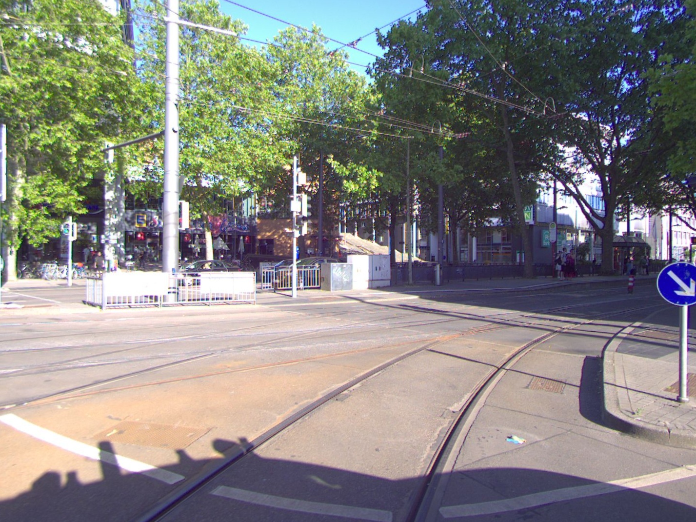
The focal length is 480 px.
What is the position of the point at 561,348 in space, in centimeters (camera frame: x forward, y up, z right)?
(773, -130, 332)

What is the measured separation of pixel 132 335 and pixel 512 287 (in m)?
17.3

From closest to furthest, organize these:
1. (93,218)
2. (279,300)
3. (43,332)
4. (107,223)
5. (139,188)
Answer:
(43,332)
(279,300)
(139,188)
(107,223)
(93,218)

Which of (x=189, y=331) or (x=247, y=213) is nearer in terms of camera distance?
(x=189, y=331)

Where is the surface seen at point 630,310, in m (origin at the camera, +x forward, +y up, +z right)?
(13.12, -1.24, 7.42)

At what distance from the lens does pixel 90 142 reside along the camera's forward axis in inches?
1021

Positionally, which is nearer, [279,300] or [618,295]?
[279,300]

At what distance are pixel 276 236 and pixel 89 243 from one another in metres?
25.2

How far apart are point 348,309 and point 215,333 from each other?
4.77m

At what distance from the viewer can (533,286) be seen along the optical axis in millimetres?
22248

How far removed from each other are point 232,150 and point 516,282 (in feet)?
59.1

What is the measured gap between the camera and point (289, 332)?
8.88m

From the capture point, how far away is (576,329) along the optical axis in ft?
32.3

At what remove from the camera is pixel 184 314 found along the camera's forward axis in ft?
36.3

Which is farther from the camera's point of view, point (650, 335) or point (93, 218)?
point (93, 218)

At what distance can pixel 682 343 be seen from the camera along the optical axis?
26.8 ft

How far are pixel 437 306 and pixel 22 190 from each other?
22.2 m

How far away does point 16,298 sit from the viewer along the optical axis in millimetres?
14125

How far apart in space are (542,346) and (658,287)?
3072mm

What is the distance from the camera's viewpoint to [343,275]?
1982 cm

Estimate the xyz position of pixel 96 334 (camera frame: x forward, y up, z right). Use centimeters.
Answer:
(827, -125, -445)

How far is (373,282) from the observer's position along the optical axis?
21025mm

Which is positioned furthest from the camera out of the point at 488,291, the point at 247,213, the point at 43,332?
the point at 247,213
